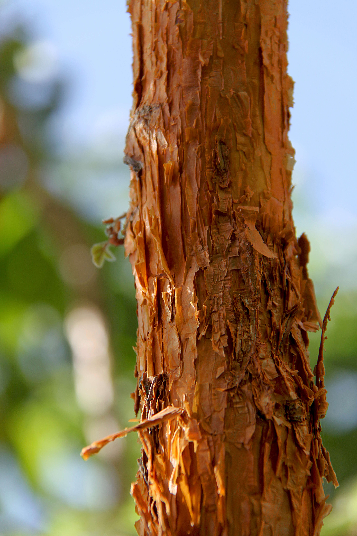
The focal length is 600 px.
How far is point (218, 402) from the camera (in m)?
0.333
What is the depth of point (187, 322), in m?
0.348
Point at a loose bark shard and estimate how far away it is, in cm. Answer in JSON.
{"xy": [137, 427], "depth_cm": 32.6}
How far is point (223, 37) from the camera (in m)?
0.367
